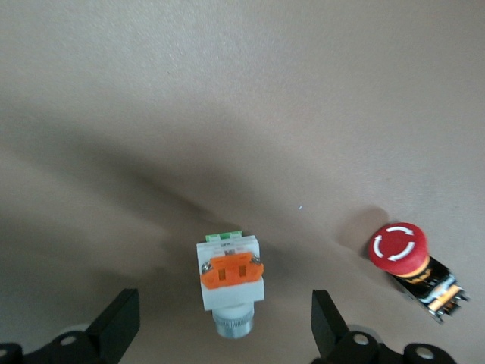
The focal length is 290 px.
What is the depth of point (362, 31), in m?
0.168
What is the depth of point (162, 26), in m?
0.148
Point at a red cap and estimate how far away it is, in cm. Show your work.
Pixel: (398, 246)
Opposite edges: (398, 223), (398, 274)
Apparent size = 274 - 223 = 51 px
Physical size ≈ 3.6 cm
Distance = focal length · physical size / apparent size = 290 · 3.6 / 51 = 20.5 cm
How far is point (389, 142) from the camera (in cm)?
19.3
